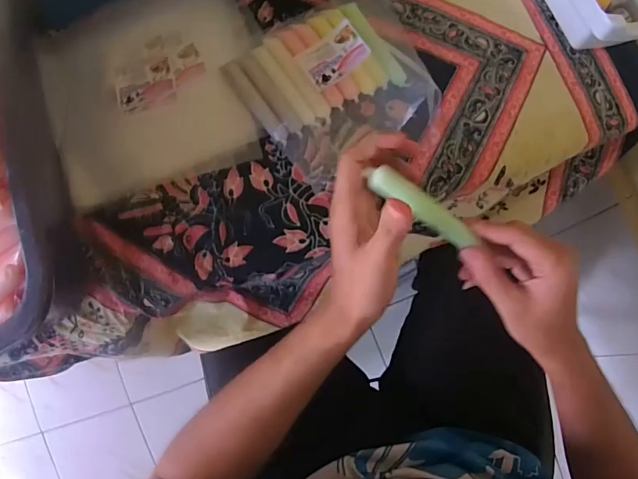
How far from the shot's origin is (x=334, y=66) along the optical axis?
17.45 inches

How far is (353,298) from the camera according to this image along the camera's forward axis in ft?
1.100

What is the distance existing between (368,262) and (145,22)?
1.257 ft

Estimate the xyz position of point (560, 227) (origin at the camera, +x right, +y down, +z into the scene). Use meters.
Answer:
(0.539, -0.026, 0.980)

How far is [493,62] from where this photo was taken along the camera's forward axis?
0.465 m

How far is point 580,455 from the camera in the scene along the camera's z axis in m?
0.368

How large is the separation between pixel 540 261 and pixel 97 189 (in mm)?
407

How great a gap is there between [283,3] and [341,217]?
0.300 m

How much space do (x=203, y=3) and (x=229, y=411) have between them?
422 millimetres

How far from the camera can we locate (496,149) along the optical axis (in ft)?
1.458

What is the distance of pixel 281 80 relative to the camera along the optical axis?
45.4 centimetres

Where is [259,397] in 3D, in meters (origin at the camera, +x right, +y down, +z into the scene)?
(-0.047, 0.125, 0.363)

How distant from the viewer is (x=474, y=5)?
0.479 meters

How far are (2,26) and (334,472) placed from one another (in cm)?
54.2

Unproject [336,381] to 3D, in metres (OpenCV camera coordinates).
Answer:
(0.024, 0.195, 0.644)

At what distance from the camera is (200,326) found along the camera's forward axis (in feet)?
1.799

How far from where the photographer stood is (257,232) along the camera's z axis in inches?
17.16
